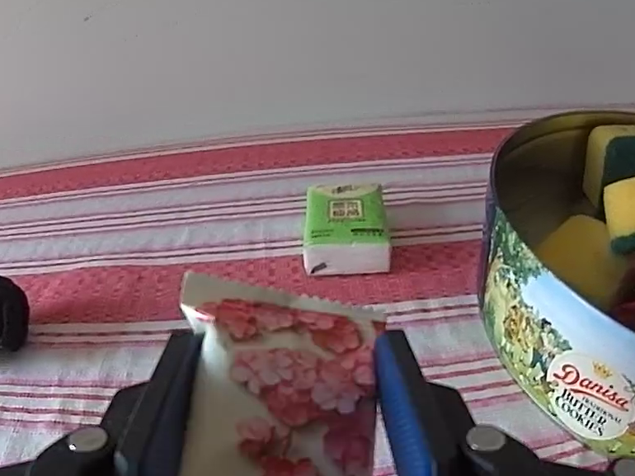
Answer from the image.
Prompt: Using a heat-style depth colormap where near is light and far is dark, would the marshmallow packet at pixel (277, 428) or the tissue pack be the darker patch? Answer the marshmallow packet at pixel (277, 428) or the tissue pack.
Response: The tissue pack

Prompt: Suppose a robot must pull the cookie tin at pixel (590, 379), not push it, so it lines up with the image centre. Which side of the cookie tin at pixel (590, 379) should the gripper hold, left or right?
Response: Left

Prompt: In a re-render with exponential distance fog, which would show weaker contrast, the marshmallow packet at pixel (277, 428) or the tissue pack?
Response: The tissue pack

Prompt: Trimming the image upward from its lower edge, which of the tissue pack or the marshmallow packet at pixel (277, 428) is the first to be trimmed off?
Response: The marshmallow packet

Prompt: Suppose two grippers wait at opposite side edges of the image. Which one, right or left, has the shorter reach to the cookie tin at pixel (590, 379)?
Response: Right

